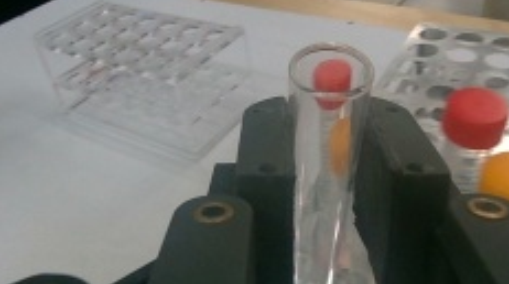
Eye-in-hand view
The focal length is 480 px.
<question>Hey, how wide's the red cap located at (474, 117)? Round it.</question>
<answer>About 0.02 m</answer>
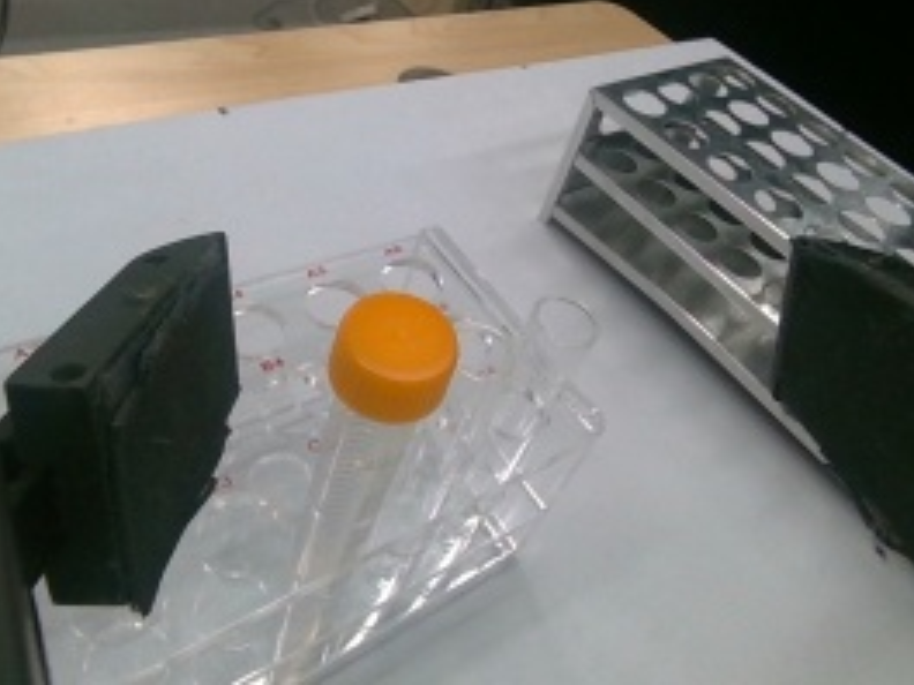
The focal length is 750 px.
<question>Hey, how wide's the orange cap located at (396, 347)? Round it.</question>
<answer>About 0.02 m</answer>
